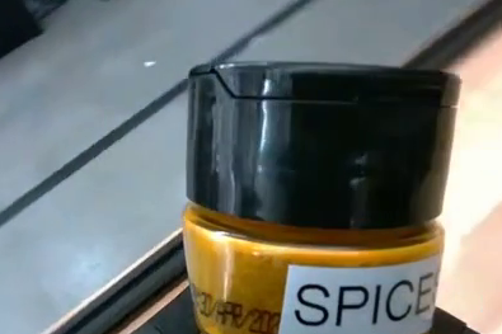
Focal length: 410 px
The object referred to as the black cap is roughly four centimetres long.
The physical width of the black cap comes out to two centimetres.
